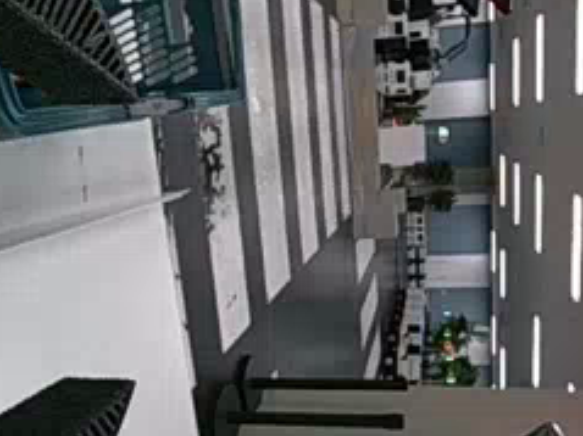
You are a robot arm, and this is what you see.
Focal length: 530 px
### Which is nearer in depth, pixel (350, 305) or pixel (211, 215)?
pixel (211, 215)

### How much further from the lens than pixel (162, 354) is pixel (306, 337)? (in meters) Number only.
3.62

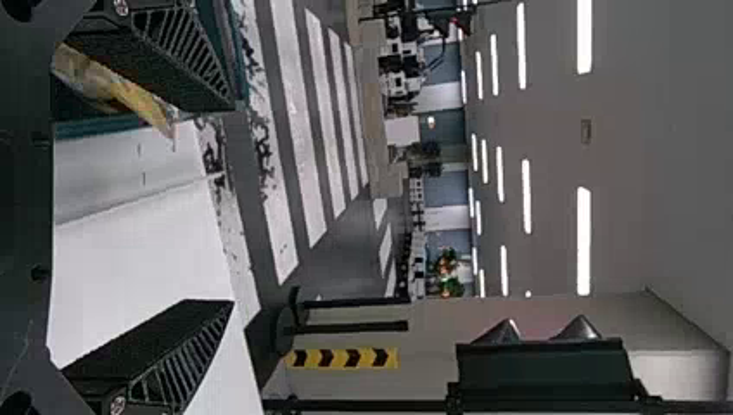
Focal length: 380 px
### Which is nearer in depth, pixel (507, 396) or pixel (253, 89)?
pixel (507, 396)

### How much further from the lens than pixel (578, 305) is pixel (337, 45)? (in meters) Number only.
2.34

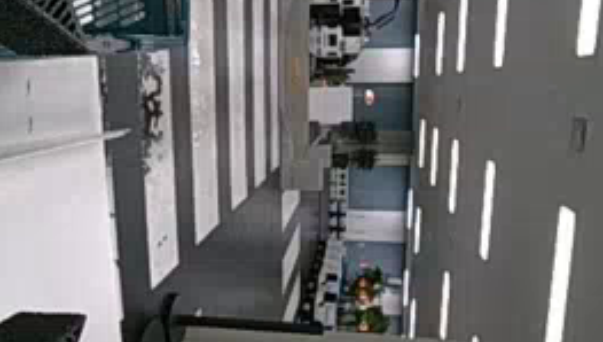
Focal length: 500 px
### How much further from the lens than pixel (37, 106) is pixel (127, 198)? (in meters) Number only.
1.77

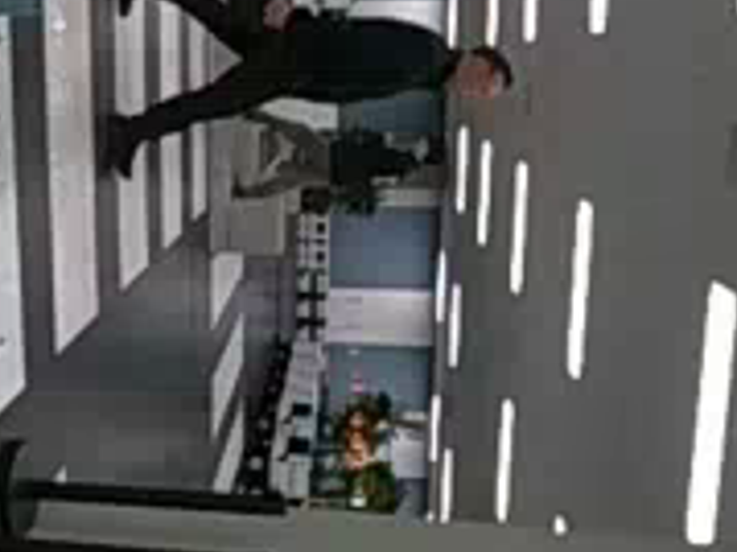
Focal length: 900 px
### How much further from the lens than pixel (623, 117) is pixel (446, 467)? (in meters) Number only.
6.42

